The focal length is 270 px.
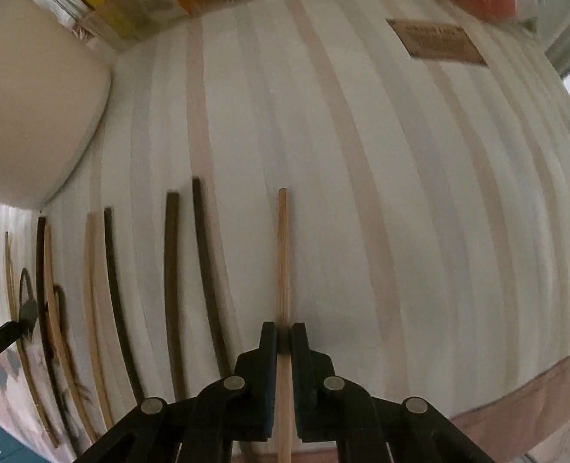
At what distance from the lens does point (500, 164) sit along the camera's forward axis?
0.110 m

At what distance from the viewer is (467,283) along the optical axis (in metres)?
0.106

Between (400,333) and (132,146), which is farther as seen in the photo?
(132,146)

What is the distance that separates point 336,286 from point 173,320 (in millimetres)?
84

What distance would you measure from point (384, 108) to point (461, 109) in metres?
0.048

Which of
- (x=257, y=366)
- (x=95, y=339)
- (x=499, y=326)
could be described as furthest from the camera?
(x=95, y=339)

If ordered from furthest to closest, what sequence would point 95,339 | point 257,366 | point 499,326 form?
point 95,339 → point 499,326 → point 257,366

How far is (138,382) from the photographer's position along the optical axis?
0.402ft

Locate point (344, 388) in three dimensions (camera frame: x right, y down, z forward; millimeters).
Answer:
(17, 44, 66)

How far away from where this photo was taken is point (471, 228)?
109 millimetres

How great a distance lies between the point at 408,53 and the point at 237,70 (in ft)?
0.337

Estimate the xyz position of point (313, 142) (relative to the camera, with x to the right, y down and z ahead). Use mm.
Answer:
(14, -44, 126)

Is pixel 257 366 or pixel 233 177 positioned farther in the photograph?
pixel 233 177

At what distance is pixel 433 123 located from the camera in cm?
11.8

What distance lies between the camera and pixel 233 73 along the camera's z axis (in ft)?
0.447

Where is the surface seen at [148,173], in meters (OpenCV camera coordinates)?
(-0.076, -0.035, 0.135)

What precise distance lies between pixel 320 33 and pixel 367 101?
61 millimetres

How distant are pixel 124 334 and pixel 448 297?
0.174 meters

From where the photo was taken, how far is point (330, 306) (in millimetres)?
115

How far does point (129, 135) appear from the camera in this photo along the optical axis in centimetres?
14.2

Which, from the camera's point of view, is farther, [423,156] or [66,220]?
[66,220]

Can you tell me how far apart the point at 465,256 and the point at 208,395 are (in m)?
0.123

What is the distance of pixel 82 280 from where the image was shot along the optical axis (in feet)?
0.445
